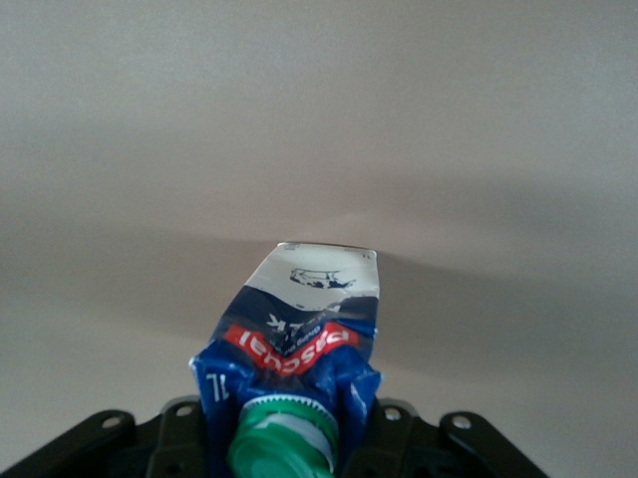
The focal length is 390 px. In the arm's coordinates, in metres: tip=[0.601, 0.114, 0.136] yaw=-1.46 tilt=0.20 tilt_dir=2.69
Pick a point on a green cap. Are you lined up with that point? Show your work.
Green cap: pixel (286, 433)
Where the gripper would land: (296, 380)
Error right in the picture ≈ 0.003 m
Error up in the picture ≈ 0.007 m (measured in the arm's xy plane; from this camera angle, the point appears below the landing spot)
Picture right, in the arm's axes = (cos(yaw), sin(yaw)) = (cos(-1.46), sin(-1.46)) = (0.111, -0.994)
Picture up, in the arm's axes = (-sin(yaw), cos(yaw)) = (0.994, 0.111)
Move = error right × picture right + error up × picture up = 0.003 × (0.111, -0.994) + 0.007 × (0.994, 0.111) = (0.007, -0.002) m
Target = tip + move = (0.601, 0.114) + (0.007, -0.002) = (0.608, 0.112) m
Length of the move = √(0.007² + (-0.002)²) = 0.007 m
Lined up (within 0.02 m)? 0.007 < 0.02, so yes
